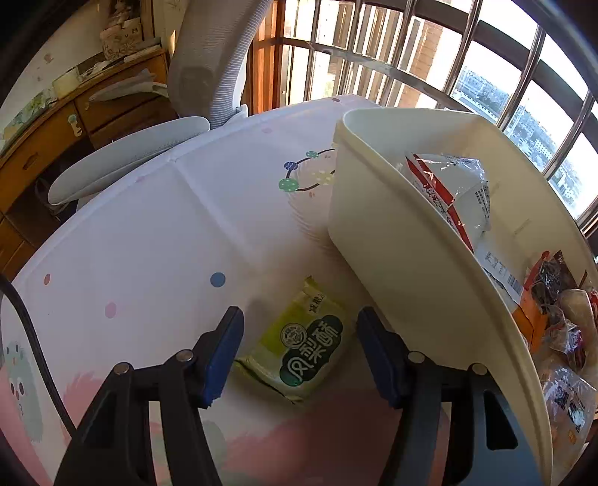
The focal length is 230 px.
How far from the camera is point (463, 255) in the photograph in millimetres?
63

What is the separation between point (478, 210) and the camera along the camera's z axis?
13.2cm

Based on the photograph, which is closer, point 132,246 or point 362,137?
point 362,137

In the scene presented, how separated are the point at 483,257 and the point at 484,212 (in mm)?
38

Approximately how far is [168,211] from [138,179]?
0.233ft

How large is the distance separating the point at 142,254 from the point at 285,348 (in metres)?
0.13

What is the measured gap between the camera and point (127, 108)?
1.638 ft

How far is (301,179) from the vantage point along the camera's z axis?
197mm

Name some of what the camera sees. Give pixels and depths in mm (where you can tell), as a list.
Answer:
- wooden desk (56, 123)
- white bin (392, 243): 99 mm
- white office chair (150, 150): 203 mm
- patterned table mat (157, 239): 155 mm

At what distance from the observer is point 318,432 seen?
0.10 metres

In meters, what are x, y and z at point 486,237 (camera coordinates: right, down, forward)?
(0.201, -0.016, 0.183)

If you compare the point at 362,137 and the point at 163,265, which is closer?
the point at 362,137

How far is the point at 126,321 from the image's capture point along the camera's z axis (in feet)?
0.40

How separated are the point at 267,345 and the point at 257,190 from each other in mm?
126

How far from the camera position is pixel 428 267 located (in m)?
0.08

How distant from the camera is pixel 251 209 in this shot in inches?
6.90

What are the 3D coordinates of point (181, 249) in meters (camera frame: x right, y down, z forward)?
(-0.085, -0.003, 0.153)

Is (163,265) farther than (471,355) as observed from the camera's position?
Yes
